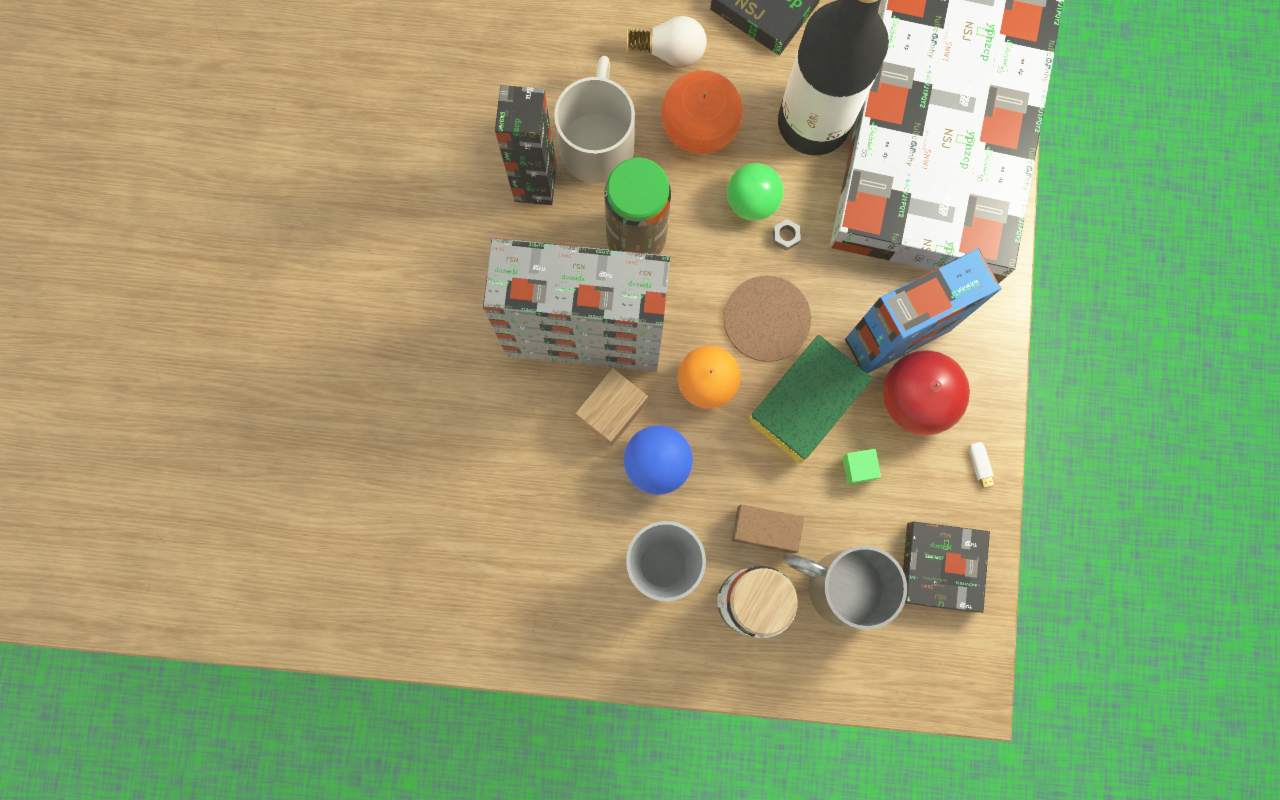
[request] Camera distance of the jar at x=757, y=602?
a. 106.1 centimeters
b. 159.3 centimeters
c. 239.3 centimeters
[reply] a
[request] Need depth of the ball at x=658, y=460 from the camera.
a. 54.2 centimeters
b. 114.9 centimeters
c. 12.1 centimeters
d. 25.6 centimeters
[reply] b
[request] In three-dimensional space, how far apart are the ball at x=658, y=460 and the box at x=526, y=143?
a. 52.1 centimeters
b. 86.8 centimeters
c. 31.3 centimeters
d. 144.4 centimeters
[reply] c
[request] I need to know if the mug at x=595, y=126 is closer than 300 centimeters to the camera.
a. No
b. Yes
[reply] b
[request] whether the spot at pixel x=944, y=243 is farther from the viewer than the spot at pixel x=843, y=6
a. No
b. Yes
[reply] b
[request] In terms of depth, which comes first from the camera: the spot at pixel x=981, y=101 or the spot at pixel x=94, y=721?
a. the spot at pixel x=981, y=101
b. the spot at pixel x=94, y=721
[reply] a
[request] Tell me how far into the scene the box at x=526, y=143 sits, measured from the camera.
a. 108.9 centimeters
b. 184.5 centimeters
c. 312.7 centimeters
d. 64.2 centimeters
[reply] a
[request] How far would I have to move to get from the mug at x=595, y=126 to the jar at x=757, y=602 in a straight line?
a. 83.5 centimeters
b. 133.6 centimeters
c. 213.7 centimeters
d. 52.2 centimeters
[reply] d
